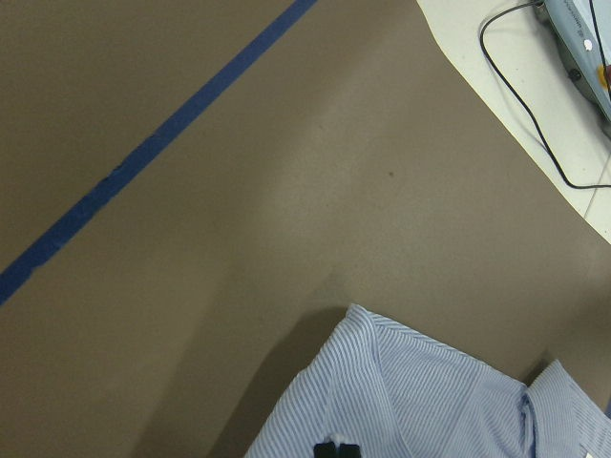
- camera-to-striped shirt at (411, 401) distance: 274 mm
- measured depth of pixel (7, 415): 192 mm
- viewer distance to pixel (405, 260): 301 mm
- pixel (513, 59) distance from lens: 557 mm
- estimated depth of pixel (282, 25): 289 mm
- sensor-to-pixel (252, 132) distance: 267 mm
